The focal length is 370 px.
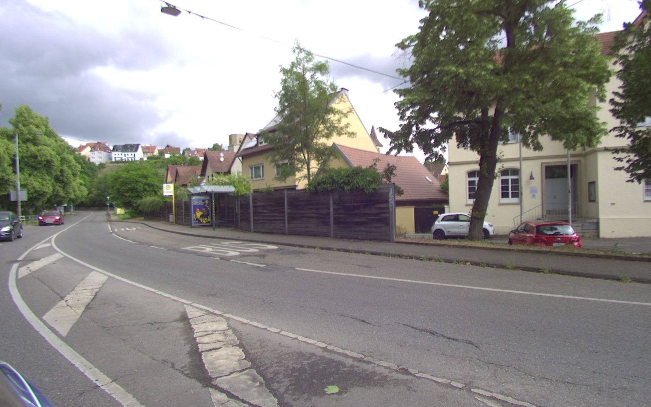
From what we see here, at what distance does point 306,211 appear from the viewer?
16561mm

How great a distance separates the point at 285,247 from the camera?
45.9 ft

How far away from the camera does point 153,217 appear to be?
4283cm

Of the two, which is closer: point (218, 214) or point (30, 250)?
point (30, 250)

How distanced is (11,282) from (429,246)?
1086cm

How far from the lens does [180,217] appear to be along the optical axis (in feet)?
102

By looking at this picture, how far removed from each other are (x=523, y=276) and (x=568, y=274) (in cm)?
90

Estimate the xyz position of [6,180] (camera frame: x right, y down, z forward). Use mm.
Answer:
(-30282, -2110, 35664)

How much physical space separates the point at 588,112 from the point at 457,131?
4.29 metres

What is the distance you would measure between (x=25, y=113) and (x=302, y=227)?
52.8 m

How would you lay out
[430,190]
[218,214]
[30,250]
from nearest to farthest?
[30,250], [218,214], [430,190]

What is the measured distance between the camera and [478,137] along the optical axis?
14.3 m

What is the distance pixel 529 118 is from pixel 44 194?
56860mm

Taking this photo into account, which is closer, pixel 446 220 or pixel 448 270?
pixel 448 270

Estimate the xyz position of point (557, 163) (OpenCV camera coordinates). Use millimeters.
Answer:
(13847, -2348, 22288)

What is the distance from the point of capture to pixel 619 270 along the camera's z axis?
729cm

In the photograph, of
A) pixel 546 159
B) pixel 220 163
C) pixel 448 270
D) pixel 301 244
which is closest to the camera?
pixel 448 270

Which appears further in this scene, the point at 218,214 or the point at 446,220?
the point at 218,214

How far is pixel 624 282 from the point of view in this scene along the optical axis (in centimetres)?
687

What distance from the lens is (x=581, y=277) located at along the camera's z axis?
7.30 meters

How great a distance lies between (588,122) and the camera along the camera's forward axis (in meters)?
12.3

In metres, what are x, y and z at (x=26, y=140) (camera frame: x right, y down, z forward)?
(-39.27, -8.06, 49.40)

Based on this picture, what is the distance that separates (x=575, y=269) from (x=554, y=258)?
144 centimetres
